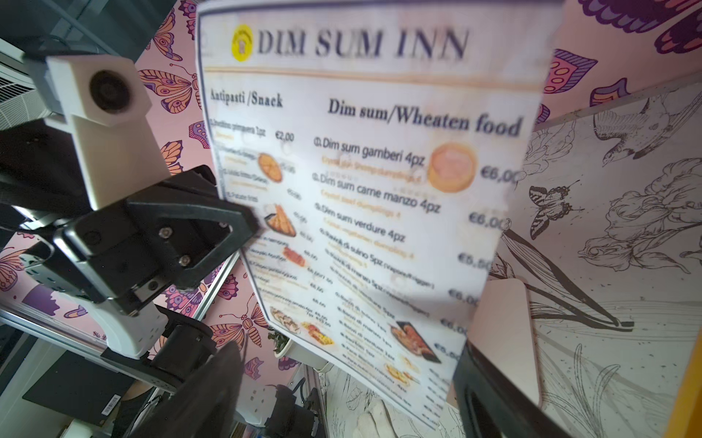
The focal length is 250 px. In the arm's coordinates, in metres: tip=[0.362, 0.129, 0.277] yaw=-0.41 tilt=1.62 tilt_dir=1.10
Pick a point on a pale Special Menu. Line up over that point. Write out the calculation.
Pale Special Menu: at (371, 107)
Where the gripper would land: below the picture
Offset right in the picture ≈ 0.072 m
Offset up in the picture ≈ 0.008 m
Picture right, in the arm's axes = (cos(yaw), sin(yaw)) = (cos(-0.41), sin(-0.41)) = (0.917, -0.399)
Picture up, in the arm's axes = (-sin(yaw), cos(yaw)) = (0.399, 0.917)
Move = offset right × picture right + offset up × picture up = 0.072 × (0.917, -0.399) + 0.008 × (0.399, 0.917) = (0.069, -0.021) m
New position = tip + move = (0.362, 0.129) + (0.069, -0.021) = (0.431, 0.108) m
Length of the move = √(0.069² + (-0.021)²) = 0.072 m
Lined up to begin with (within 0.02 m)? 0.072 ≥ 0.02, so no
